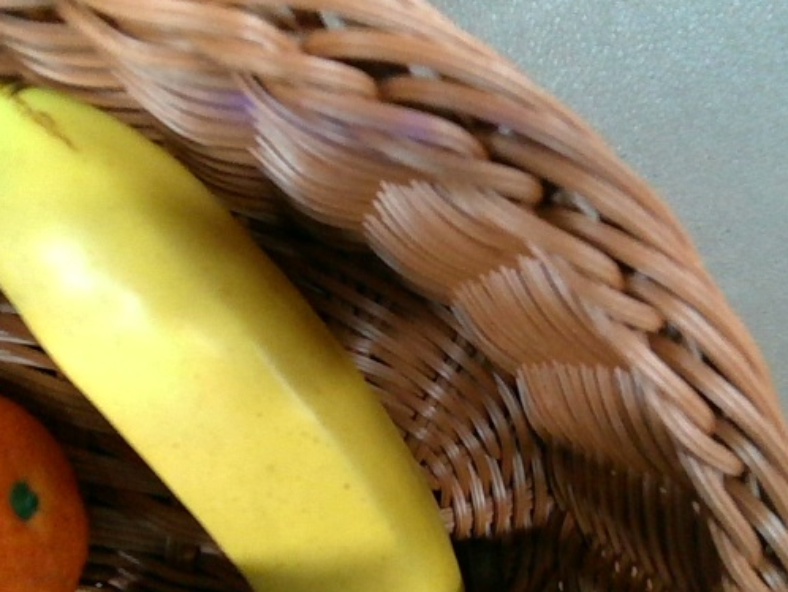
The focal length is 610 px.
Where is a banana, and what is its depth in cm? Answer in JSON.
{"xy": [154, 301], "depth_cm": 8.4}
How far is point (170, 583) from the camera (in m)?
0.16
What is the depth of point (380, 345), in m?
0.14
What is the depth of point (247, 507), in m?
0.10
